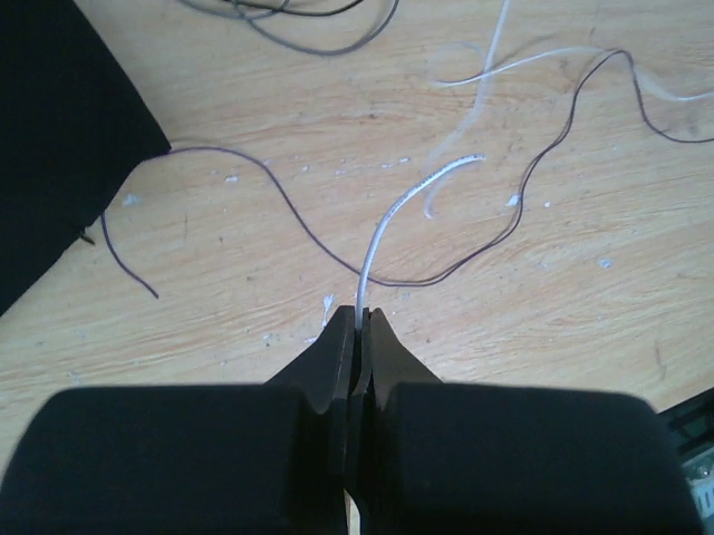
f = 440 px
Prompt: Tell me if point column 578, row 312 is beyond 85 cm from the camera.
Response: no

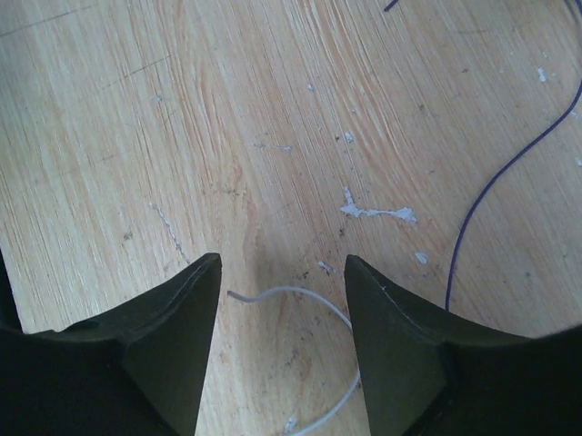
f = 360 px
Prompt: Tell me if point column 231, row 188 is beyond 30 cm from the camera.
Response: no

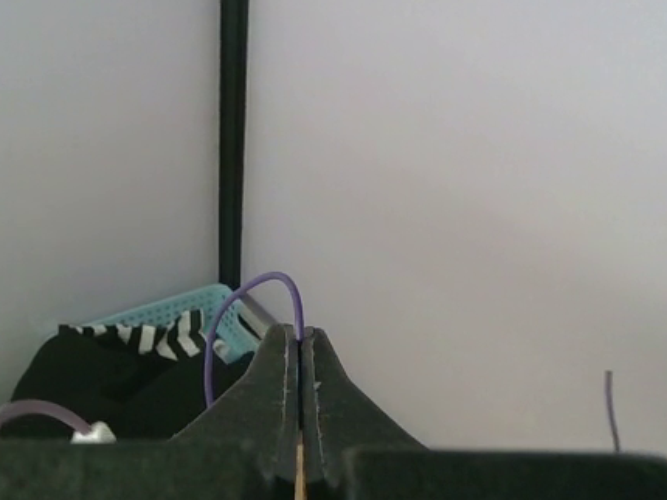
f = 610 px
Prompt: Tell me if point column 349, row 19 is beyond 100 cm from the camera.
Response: no

